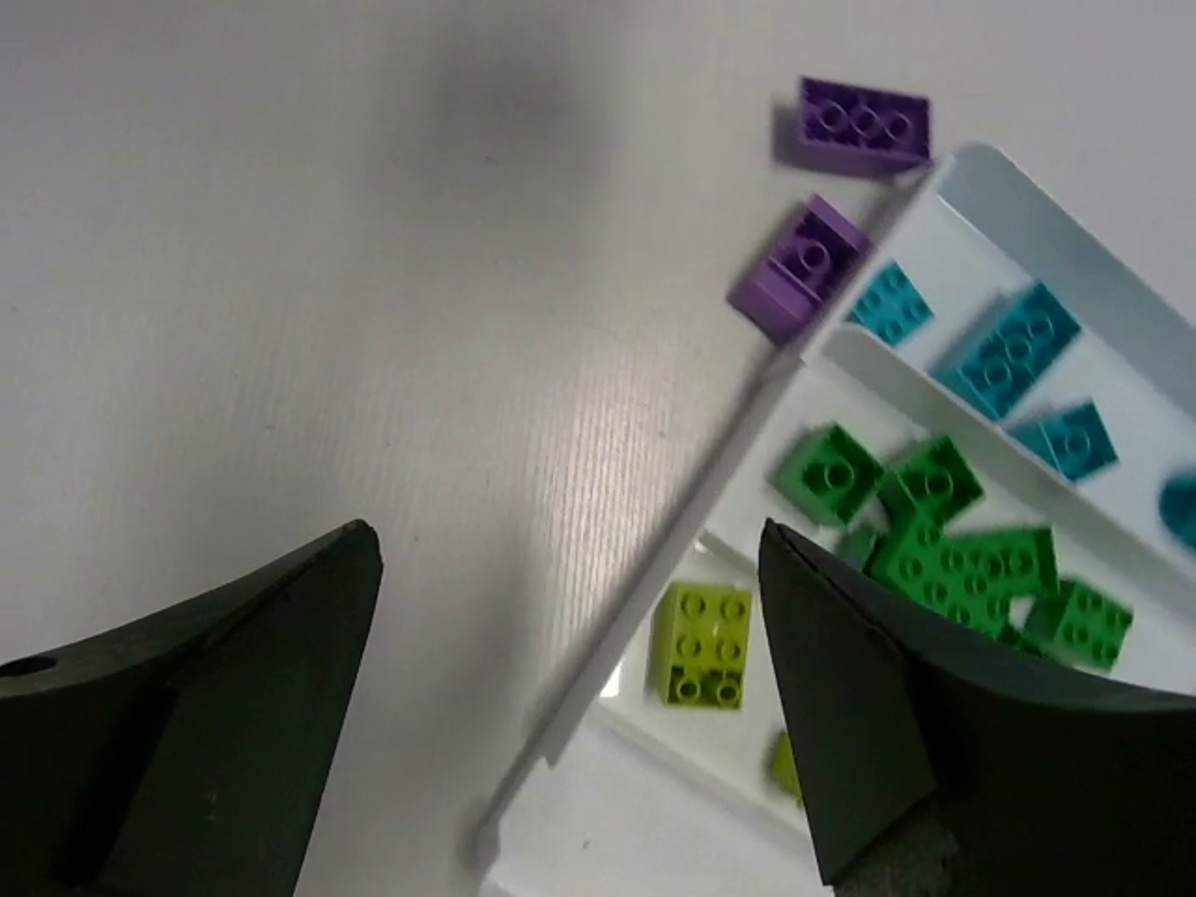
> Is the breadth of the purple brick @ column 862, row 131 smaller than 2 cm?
nope
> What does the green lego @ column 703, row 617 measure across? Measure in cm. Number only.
3.6
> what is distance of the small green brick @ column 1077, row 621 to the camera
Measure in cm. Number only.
31.5
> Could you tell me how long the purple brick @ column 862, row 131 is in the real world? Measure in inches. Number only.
2.4
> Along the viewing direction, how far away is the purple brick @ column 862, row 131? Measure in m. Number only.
0.323
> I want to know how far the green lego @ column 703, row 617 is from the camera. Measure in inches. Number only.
11.3
